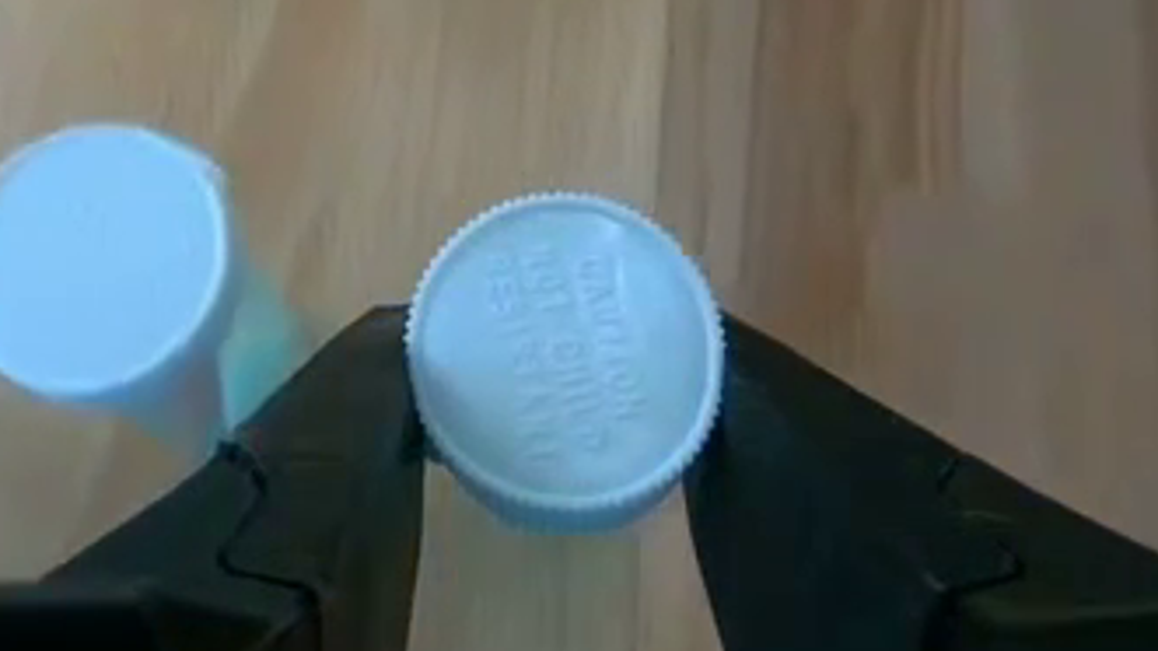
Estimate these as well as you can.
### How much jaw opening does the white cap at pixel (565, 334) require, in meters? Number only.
0.026

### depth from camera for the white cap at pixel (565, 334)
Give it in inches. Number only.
3.6

